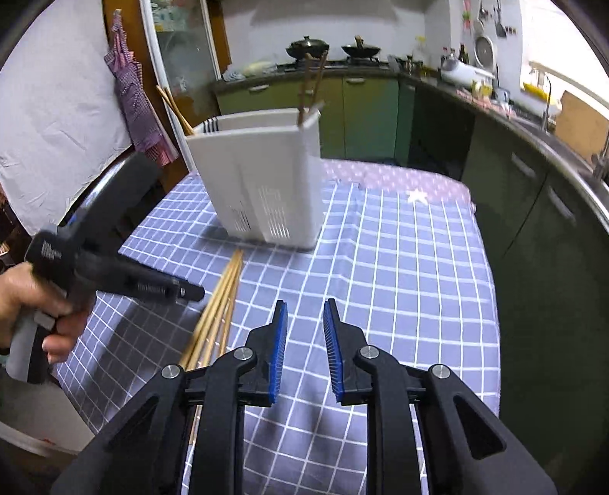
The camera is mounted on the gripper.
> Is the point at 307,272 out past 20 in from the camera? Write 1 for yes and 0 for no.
0
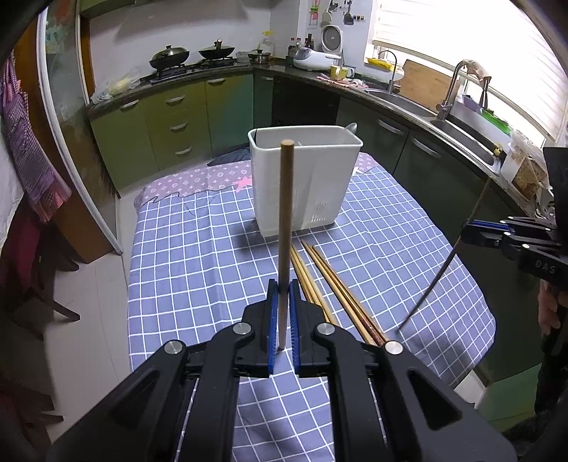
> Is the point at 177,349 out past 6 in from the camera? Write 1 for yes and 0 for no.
0
